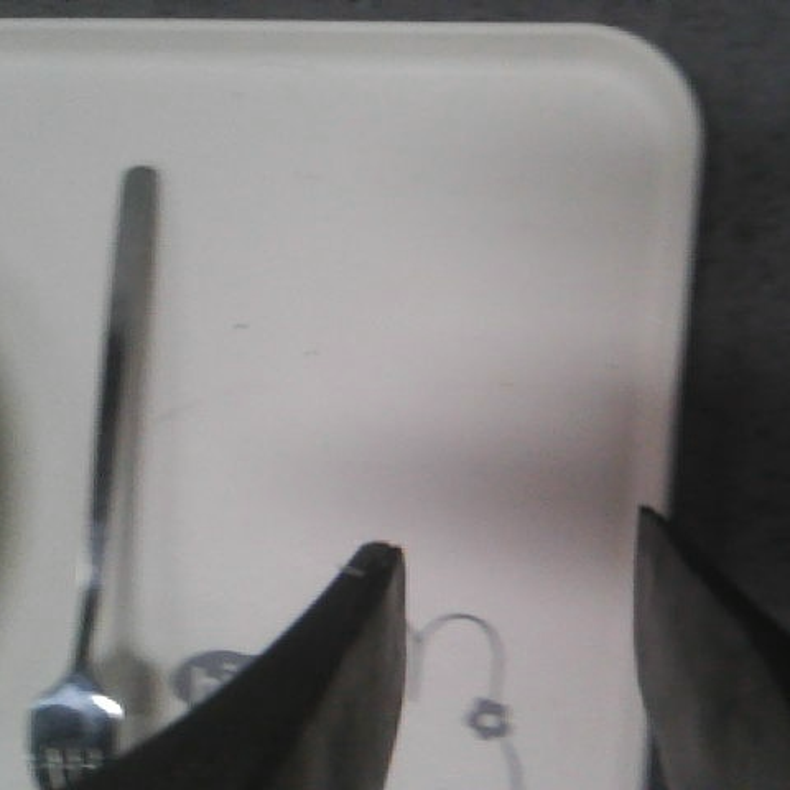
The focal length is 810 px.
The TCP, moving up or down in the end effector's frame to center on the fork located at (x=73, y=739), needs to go 8.8 cm down.
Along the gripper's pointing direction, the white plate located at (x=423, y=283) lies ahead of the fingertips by 12.1 cm.
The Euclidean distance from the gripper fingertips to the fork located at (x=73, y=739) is 15.8 cm.
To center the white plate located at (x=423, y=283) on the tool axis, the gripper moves 2.7 cm left and 1.6 cm up.
